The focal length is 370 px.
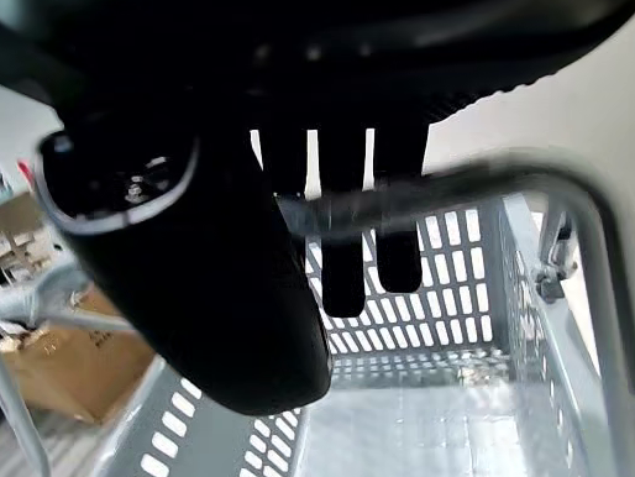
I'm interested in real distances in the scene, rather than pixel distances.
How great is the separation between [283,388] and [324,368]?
1.1cm

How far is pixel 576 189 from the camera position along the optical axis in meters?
0.10

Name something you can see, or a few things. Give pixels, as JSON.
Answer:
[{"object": "handle bar", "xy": [460, 188]}]

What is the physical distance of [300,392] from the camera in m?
0.08

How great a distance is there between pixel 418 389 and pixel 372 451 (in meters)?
0.07

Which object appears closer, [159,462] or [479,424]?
[159,462]

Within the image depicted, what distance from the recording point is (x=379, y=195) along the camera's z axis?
0.316ft

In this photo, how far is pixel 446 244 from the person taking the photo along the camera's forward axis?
0.32m

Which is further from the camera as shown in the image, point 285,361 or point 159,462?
point 159,462

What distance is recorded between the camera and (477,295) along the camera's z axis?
33.7 cm

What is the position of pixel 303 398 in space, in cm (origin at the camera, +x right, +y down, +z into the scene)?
(-0.3, 3.6, 8.2)

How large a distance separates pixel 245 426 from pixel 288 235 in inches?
12.34

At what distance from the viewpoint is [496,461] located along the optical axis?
30.6cm

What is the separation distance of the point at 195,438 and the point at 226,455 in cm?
3.6

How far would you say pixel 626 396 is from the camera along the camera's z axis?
122 millimetres

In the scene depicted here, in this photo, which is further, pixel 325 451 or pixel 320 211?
pixel 325 451

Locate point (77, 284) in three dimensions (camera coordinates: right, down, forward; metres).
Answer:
(-0.118, 0.023, 0.179)

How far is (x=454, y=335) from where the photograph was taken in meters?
0.37
